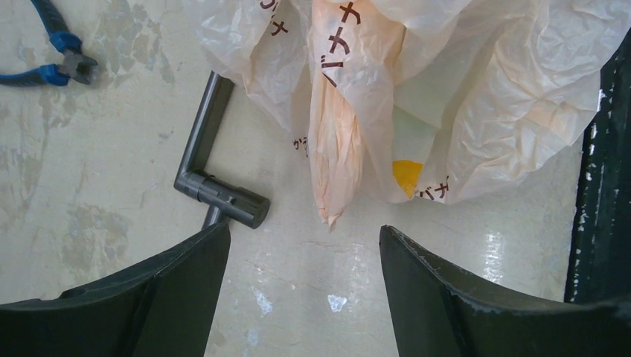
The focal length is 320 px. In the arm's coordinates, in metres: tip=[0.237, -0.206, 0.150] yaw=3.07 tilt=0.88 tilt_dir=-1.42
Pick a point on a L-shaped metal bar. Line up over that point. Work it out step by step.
L-shaped metal bar: at (235, 202)
Going straight down, the gripper lands at: (351, 210)
Offset right in the picture ≈ -0.095 m
Offset up in the picture ≈ 0.007 m
Picture right, in the arm's axes = (cos(yaw), sin(yaw)) = (cos(3.07), sin(3.07)) = (-0.997, 0.072)
Picture up, in the arm's axes = (-sin(yaw), cos(yaw)) = (-0.072, -0.997)
Move = offset right × picture right + offset up × picture up = -0.095 × (-0.997, 0.072) + 0.007 × (-0.072, -0.997) = (0.094, -0.014) m
New position = tip + move = (0.237, -0.206) + (0.094, -0.014) = (0.331, -0.220) m
Distance to move = √(0.094² + (-0.014)²) = 0.095 m
Lined up before moving (within 0.02 m)? 0.095 ≥ 0.02, so no
